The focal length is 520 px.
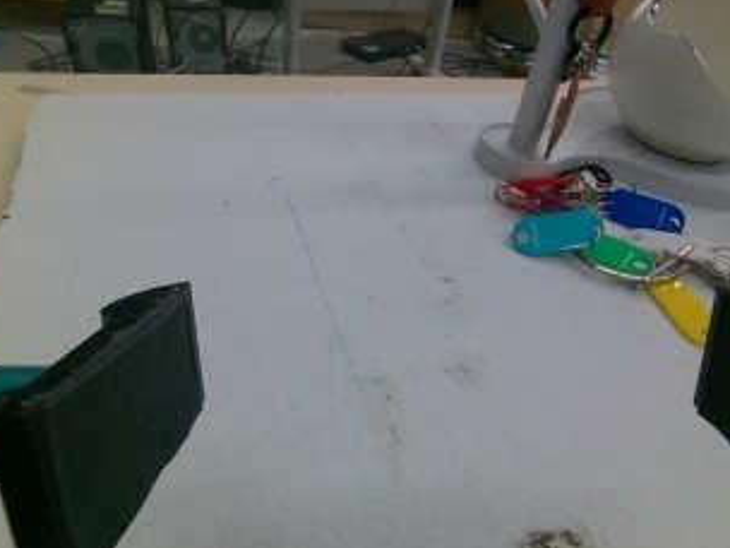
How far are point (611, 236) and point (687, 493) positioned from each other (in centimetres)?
14.1

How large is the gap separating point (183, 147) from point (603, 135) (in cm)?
28.7

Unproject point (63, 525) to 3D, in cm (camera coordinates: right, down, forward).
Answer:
(-3.2, 2.7, 5.7)

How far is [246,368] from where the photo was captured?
0.664 ft

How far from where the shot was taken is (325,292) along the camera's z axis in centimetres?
23.8

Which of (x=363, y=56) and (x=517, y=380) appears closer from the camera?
(x=517, y=380)

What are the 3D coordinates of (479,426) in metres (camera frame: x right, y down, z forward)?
(0.043, 0.057, 0.193)

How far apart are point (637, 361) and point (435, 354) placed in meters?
0.093

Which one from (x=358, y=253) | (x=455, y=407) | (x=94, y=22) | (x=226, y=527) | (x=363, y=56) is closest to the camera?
(x=226, y=527)

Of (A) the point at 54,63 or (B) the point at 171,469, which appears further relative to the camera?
(A) the point at 54,63

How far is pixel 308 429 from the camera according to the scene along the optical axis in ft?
0.610

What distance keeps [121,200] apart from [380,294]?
0.141 meters

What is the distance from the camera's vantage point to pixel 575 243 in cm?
26.8

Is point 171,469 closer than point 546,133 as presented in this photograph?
Yes

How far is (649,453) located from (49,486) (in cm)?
20.1

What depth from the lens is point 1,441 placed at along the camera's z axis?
0.177 feet

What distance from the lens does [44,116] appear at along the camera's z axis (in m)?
0.323

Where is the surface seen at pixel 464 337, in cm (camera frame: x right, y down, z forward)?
(4.4, 2.8, 22.6)

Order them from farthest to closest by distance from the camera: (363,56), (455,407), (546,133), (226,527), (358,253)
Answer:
1. (363,56)
2. (546,133)
3. (358,253)
4. (455,407)
5. (226,527)

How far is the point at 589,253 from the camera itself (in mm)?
271

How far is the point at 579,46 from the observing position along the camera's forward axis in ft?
0.918

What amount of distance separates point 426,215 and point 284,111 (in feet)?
0.462

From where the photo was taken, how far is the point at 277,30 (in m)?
2.208
